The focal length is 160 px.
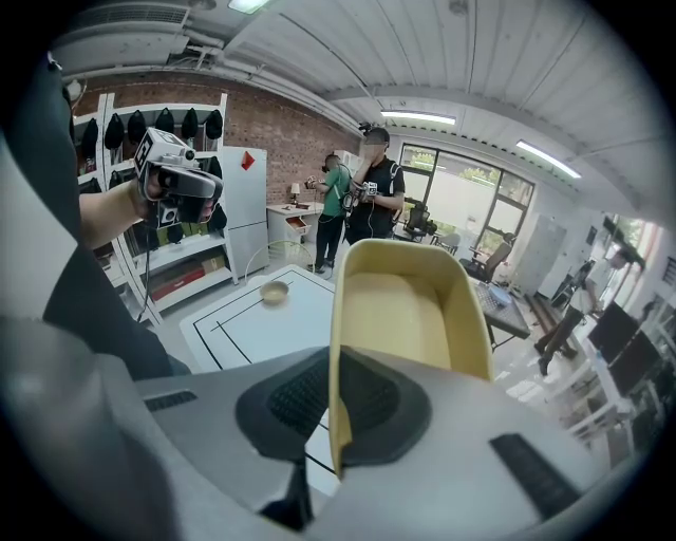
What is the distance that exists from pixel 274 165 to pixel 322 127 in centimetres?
138.5

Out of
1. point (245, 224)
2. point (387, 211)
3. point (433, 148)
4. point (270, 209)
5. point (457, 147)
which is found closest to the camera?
point (387, 211)

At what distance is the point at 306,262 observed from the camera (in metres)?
2.465

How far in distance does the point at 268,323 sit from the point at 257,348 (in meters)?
0.101

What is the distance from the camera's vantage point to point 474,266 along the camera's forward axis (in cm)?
208.3

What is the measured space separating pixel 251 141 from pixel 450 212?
439.9cm

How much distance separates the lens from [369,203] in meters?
1.248

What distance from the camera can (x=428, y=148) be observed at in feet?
10.134

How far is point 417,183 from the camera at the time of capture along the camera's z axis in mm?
3637

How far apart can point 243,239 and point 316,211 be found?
47.96 inches

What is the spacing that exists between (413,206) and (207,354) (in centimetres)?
468.6

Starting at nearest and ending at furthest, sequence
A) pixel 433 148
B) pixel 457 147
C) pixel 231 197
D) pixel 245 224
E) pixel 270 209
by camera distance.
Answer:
pixel 231 197 → pixel 245 224 → pixel 270 209 → pixel 457 147 → pixel 433 148

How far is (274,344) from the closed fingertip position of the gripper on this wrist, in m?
0.435

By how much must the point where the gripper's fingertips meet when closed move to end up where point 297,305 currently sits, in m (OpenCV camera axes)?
(-0.149, 0.096, 0.503)

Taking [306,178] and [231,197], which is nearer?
[231,197]

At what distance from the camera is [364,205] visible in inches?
50.41

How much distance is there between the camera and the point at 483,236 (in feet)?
10.238

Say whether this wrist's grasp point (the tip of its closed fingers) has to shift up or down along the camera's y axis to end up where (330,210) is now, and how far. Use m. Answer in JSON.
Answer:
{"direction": "up", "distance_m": 0.710}

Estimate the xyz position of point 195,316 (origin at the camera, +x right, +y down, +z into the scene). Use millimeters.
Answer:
(-520, 179, 463)

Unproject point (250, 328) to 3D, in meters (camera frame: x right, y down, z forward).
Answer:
(-0.292, 0.204, 0.485)

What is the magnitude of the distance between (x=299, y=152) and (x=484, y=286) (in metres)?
3.292

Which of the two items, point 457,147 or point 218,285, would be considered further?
point 457,147

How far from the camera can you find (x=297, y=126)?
83.69 inches

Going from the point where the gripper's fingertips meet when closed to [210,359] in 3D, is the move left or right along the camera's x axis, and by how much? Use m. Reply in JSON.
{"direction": "left", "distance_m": 0.362}

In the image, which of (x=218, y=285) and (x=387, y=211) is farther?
(x=218, y=285)

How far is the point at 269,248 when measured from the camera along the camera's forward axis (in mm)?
2540

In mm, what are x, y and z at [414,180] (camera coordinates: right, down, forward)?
(2038, -2311, 3650)
